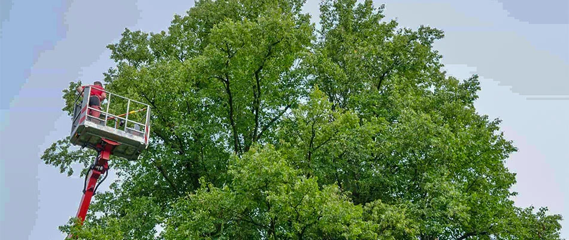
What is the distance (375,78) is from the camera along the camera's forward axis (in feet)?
89.6

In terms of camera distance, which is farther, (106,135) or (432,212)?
(432,212)

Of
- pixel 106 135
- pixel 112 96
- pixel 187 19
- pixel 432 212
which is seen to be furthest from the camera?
pixel 187 19

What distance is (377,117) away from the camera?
25.0 m

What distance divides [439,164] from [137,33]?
51.7 feet

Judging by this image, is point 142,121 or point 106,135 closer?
point 106,135

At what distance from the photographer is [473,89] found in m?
27.8

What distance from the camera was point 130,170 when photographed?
25859 mm

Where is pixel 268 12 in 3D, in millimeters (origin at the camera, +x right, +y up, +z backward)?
(-635, 4299, -23984)

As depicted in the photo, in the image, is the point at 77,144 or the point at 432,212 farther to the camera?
the point at 432,212

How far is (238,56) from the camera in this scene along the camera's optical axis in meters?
22.5

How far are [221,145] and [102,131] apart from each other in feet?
26.5

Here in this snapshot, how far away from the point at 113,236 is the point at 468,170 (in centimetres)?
1386

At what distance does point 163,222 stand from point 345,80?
32.9 feet

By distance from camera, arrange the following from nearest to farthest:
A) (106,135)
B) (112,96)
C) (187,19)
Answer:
(106,135) → (112,96) → (187,19)

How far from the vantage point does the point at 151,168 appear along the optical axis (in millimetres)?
25047

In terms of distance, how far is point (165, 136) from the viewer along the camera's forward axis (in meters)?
24.4

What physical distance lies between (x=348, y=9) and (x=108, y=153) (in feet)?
52.5

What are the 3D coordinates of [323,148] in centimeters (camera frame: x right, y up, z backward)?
(135, -100, -2098)

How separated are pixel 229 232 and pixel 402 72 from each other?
38.1 feet

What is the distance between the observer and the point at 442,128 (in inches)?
850

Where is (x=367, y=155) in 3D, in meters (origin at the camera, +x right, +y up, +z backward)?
(3.08, -1.32, -22.23)

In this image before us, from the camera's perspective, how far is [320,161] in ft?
71.8
